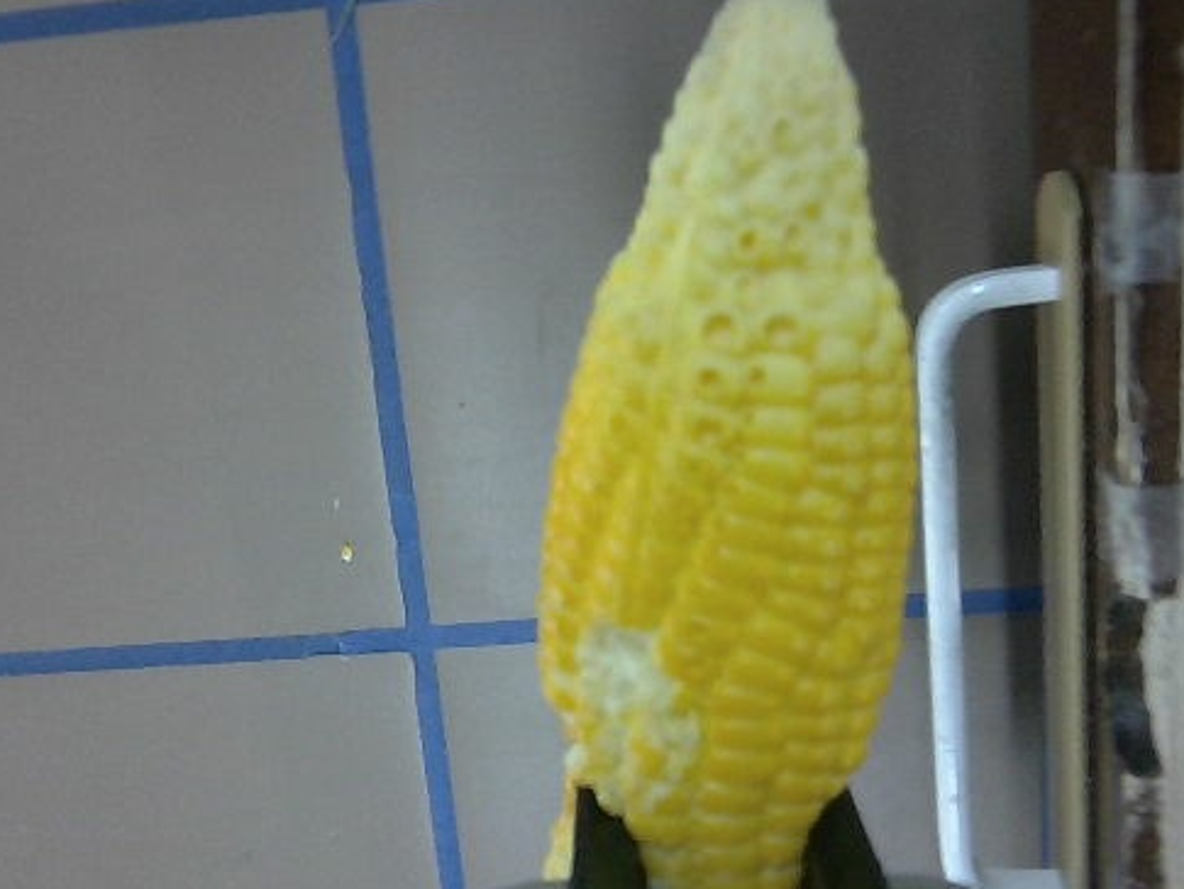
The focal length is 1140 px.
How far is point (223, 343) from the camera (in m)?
0.41
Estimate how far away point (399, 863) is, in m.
0.47
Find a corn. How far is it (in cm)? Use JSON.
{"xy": [736, 470], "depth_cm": 11.5}
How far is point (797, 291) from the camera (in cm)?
11.1
